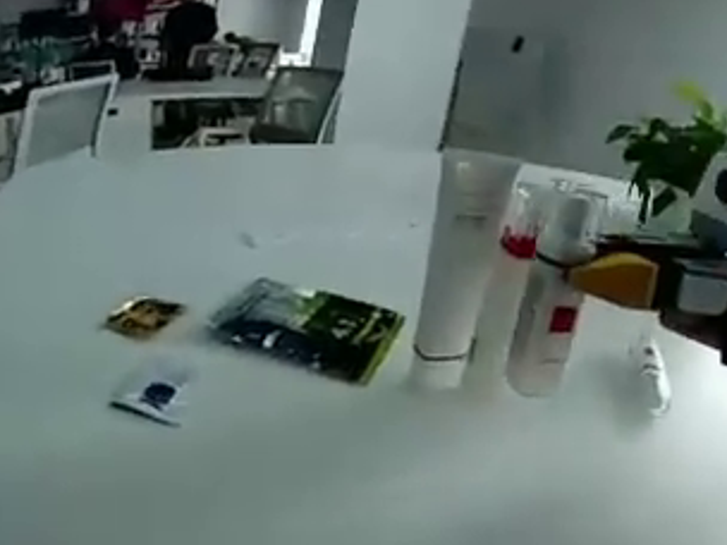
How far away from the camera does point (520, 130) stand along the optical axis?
329.7 centimetres

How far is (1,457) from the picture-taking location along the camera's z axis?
26.5 cm

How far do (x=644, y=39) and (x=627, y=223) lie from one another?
2134 millimetres

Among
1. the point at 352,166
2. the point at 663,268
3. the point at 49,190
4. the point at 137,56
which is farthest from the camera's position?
the point at 137,56

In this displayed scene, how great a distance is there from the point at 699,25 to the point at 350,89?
78.96 inches

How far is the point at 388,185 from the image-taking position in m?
0.924

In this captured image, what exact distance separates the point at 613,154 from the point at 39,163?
9.290 feet

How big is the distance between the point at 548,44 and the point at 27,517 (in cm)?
355.7

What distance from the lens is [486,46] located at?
3508 mm

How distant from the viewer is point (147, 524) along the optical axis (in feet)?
0.796

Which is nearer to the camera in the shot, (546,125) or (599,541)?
(599,541)

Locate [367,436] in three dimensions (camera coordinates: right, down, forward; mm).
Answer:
(1, 110, 330)

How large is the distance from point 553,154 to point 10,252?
3.110 meters

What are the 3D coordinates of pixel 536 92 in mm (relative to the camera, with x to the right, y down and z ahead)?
(1114, -1271, 3144)

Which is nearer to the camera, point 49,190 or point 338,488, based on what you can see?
point 338,488

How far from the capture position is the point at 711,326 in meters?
0.274

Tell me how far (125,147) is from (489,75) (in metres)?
2.574

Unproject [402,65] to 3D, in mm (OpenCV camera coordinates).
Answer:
(201, -1271, 2897)

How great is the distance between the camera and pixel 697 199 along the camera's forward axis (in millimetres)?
287

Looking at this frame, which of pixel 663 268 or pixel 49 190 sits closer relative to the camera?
pixel 663 268

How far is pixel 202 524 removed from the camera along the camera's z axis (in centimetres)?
24.9

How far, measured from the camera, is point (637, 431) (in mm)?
362

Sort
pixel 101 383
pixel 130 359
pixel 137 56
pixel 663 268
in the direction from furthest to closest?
pixel 137 56, pixel 130 359, pixel 101 383, pixel 663 268
